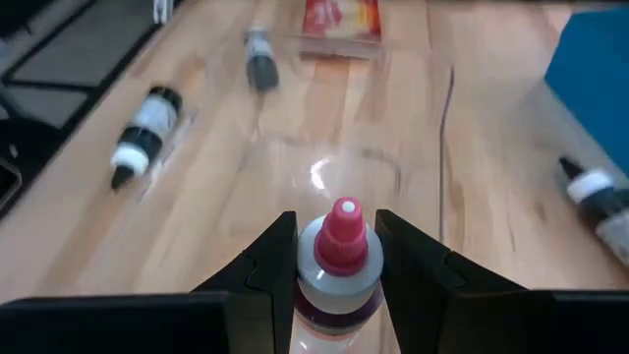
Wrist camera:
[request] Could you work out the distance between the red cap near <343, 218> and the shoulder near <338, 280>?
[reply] roughly 0.019 m
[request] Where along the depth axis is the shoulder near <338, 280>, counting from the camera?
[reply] roughly 0.084 m
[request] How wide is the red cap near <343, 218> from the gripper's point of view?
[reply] roughly 0.013 m
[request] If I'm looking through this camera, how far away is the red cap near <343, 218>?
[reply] roughly 0.076 m
